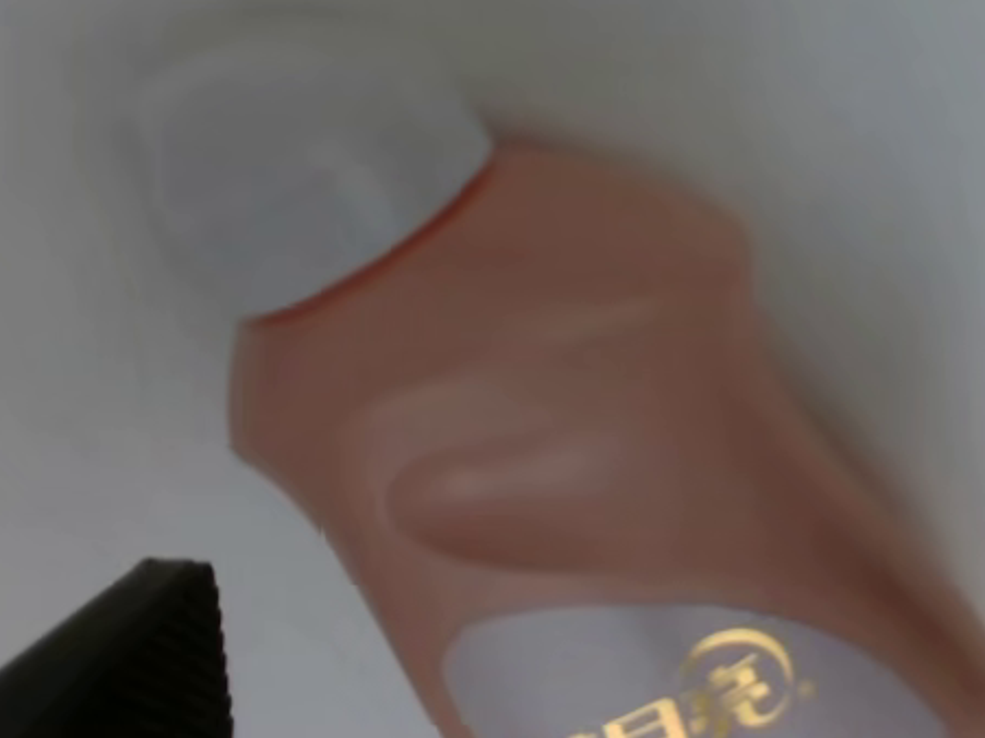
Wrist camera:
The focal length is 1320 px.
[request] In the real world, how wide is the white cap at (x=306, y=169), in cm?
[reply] 2.4 cm
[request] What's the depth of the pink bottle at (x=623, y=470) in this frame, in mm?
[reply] 122 mm
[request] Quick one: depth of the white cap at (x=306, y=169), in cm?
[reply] 11.8 cm
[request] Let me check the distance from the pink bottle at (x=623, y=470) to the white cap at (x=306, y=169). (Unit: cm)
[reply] 4.0 cm
